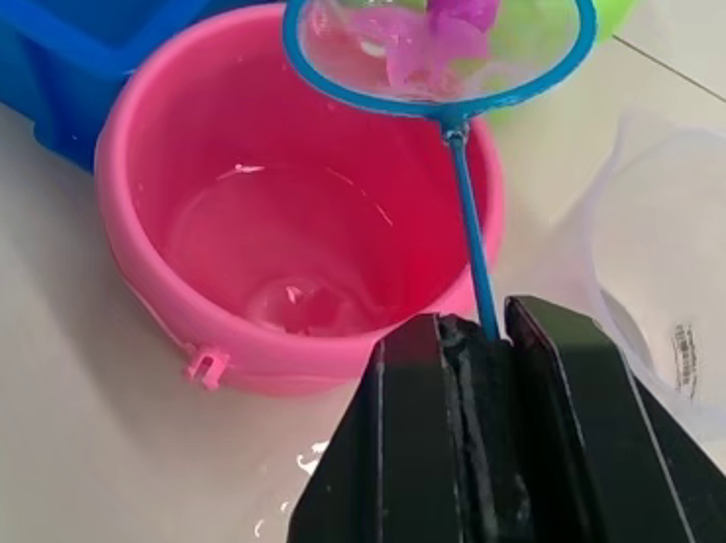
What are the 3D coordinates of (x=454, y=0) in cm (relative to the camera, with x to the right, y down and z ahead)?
(2.3, -6.7, 19.3)

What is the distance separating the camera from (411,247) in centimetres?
29.0

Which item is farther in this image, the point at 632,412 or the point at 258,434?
the point at 258,434

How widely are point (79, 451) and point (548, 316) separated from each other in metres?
0.239

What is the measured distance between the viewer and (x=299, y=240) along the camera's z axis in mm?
293

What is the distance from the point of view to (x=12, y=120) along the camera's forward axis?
0.316 m

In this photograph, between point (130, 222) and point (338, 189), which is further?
point (338, 189)

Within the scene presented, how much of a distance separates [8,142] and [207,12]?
0.372 feet

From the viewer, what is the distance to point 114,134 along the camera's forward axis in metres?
0.213

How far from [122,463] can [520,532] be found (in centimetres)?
24.5

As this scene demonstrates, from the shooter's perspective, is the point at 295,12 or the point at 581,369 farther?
the point at 295,12

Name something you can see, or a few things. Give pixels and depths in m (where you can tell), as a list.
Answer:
- pink fish [436,28]: 0.192 m
- pink bucket [199,296]

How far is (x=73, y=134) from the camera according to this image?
289 mm

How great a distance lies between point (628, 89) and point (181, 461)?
0.893 feet

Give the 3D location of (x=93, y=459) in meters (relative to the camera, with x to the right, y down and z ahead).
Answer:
(-0.096, 0.067, 0.279)

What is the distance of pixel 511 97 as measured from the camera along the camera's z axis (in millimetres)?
180

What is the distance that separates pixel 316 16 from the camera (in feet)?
0.641

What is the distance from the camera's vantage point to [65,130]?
11.37 inches
